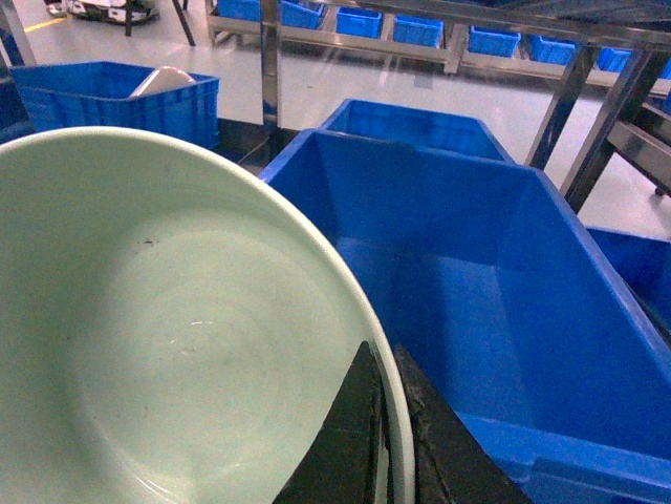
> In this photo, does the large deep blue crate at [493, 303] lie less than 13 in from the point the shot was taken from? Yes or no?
no
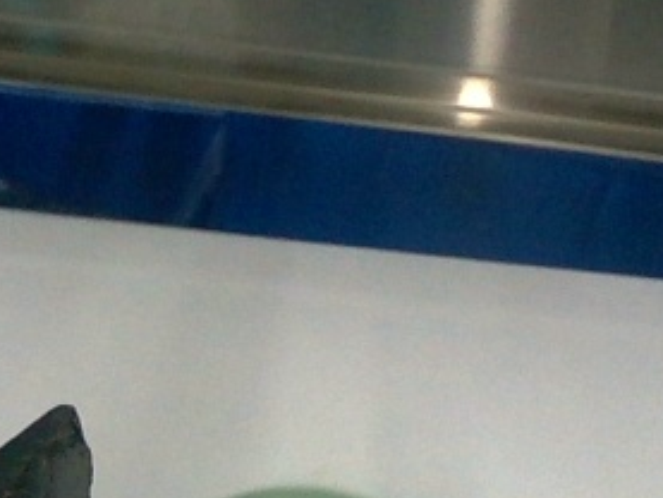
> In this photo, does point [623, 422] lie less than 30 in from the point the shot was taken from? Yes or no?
yes
